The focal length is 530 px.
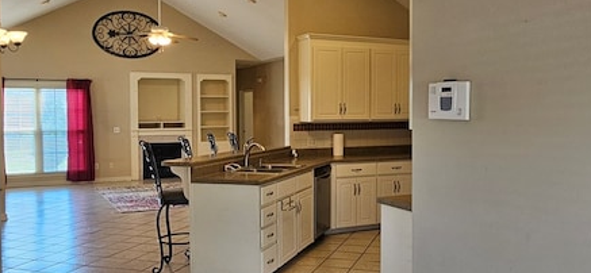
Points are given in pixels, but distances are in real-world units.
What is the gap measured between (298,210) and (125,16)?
7.78m

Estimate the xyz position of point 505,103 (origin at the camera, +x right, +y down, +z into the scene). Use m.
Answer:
(0.70, -0.11, 1.75)

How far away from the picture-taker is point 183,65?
11438mm

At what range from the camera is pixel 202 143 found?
11.7m

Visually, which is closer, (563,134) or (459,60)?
(563,134)

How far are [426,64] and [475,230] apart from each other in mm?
672

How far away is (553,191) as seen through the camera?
5.21ft

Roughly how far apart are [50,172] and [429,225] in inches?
398

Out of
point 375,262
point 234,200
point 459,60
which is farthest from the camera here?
point 375,262

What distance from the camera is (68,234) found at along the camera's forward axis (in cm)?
617

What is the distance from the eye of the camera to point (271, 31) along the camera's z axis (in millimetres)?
9641

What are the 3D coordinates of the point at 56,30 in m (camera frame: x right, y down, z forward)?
(-4.69, -2.08, 10.42)

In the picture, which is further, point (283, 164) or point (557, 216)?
point (283, 164)

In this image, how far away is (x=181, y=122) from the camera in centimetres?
1177

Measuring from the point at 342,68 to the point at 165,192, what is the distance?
106 inches

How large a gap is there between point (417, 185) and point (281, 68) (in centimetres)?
976

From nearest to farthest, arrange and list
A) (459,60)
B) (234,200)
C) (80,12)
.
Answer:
(459,60) < (234,200) < (80,12)

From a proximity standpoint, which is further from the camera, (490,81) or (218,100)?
(218,100)

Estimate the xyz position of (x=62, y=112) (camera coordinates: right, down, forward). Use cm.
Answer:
(-469, -48, 1070)

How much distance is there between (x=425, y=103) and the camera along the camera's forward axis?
2.10 metres

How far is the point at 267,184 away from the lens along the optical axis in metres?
4.11

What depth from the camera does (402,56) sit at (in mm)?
6600

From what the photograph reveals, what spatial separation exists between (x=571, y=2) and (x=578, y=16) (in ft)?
0.18
